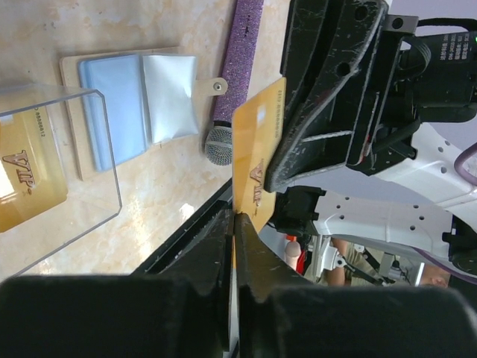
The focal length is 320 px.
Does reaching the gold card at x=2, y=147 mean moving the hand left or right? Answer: left
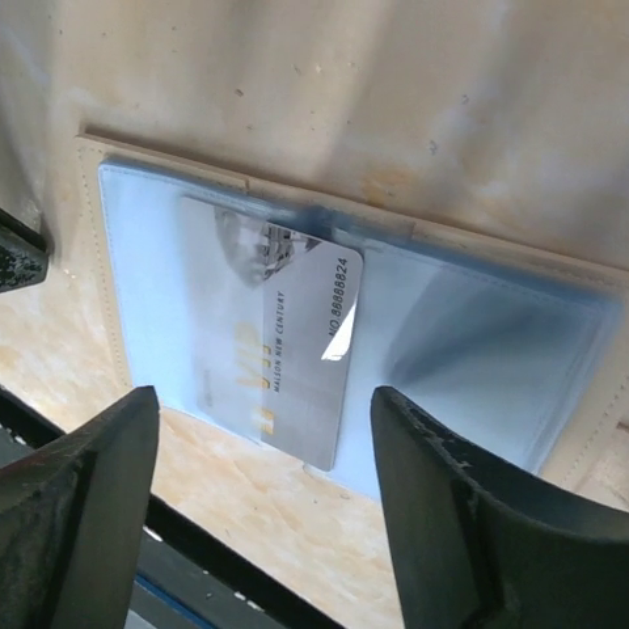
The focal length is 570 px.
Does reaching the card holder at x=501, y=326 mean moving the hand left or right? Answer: right
